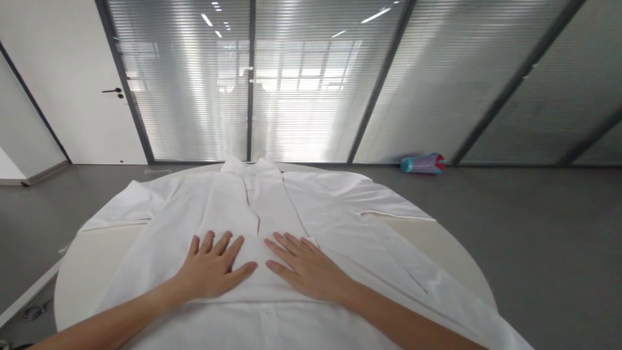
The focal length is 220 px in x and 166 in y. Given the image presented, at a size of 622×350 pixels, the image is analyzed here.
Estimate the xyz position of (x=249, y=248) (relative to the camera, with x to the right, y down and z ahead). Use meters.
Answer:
(-0.109, 0.179, 0.393)

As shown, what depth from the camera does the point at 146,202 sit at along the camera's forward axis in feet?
1.532

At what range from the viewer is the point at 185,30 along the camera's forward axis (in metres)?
2.865

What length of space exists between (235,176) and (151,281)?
41.6 centimetres

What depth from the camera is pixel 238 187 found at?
1.947ft

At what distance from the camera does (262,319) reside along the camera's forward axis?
0.965 feet

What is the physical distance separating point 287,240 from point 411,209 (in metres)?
0.361

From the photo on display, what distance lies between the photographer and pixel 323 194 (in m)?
0.635

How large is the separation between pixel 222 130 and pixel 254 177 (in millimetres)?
4829

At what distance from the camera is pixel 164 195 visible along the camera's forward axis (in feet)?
1.651

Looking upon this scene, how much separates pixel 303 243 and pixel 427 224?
0.311 m

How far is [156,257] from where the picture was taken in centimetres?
33.8

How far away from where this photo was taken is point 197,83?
11.129 feet

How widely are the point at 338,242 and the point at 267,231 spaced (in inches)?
5.44

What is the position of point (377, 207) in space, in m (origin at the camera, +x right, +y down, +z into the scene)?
(0.151, 0.106, 0.620)

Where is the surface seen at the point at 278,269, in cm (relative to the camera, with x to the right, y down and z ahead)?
(-5.0, 19.8, 35.1)

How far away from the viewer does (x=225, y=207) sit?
503 mm

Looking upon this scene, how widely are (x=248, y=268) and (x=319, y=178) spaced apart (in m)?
0.448
